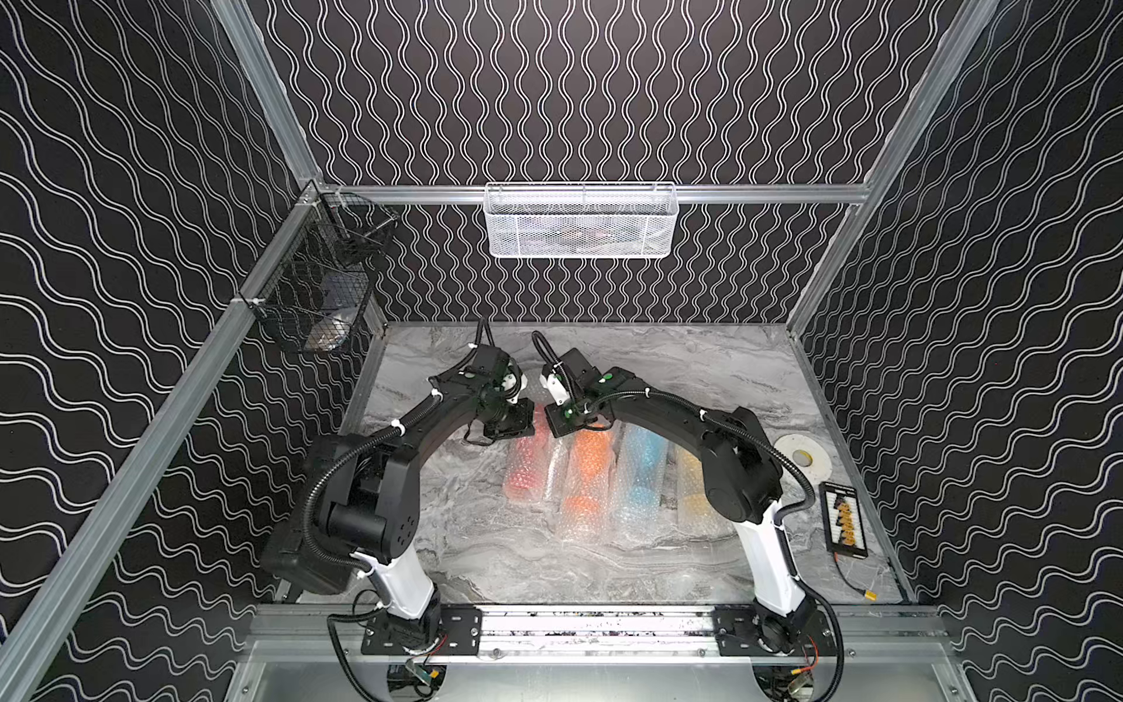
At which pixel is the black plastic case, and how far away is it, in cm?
(305, 556), 66.7 cm
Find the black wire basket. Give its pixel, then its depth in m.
(311, 290), 0.954 m
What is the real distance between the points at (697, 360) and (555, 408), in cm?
48.1
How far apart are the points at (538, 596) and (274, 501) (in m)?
0.53
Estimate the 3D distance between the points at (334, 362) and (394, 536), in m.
0.70
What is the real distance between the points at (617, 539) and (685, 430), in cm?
37.5
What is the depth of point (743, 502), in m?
0.55
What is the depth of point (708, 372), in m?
1.14
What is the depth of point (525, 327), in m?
1.24
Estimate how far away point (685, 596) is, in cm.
80.1
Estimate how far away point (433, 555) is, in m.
0.84
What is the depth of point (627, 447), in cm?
91.4
